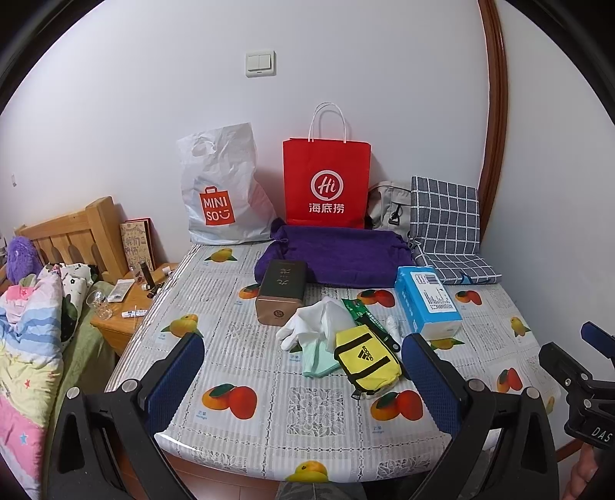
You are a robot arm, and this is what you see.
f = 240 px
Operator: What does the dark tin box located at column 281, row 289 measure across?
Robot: 7.8 cm
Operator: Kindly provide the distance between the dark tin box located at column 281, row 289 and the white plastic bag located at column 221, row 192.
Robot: 29.1 cm
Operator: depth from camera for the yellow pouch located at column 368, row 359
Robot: 31.0 cm
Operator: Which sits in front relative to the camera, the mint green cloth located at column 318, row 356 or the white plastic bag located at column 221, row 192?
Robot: the mint green cloth
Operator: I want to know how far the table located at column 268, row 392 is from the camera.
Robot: 30.9 cm
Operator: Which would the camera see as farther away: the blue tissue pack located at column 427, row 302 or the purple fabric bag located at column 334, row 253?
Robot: the purple fabric bag
